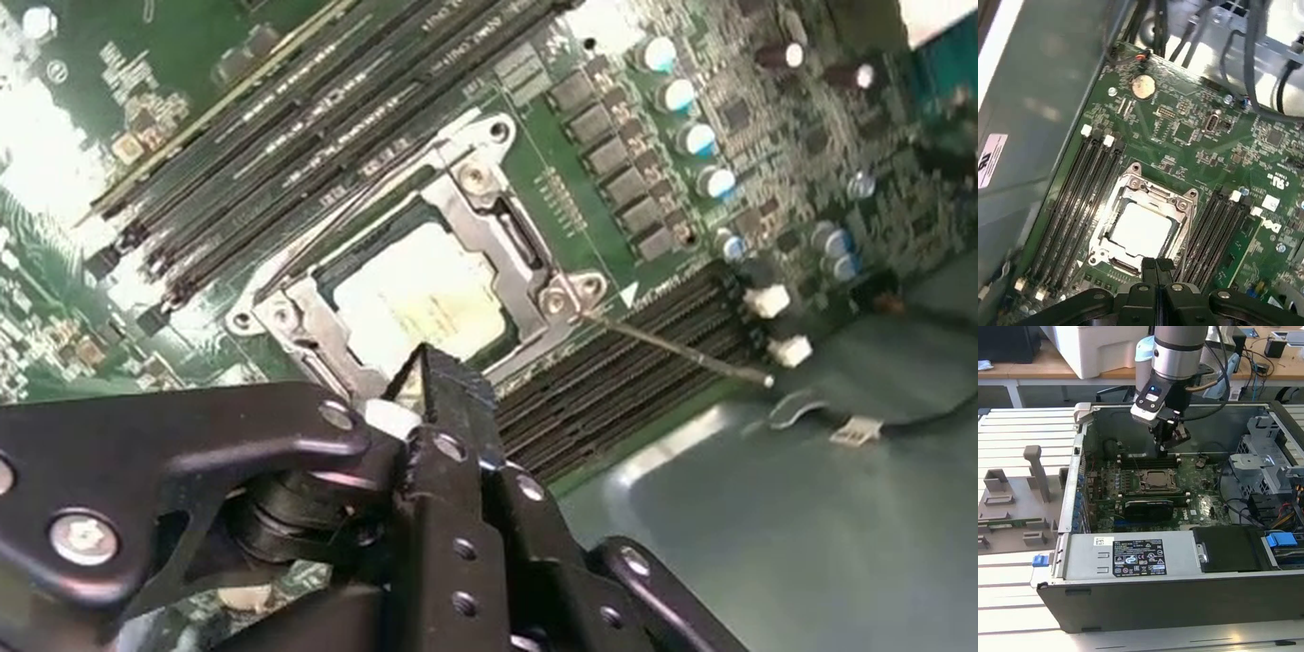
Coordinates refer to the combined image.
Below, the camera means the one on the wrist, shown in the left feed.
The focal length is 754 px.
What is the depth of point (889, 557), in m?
0.184
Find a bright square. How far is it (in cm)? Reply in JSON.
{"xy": [422, 298], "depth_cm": 22.6}
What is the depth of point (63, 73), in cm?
19.9
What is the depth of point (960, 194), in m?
0.229
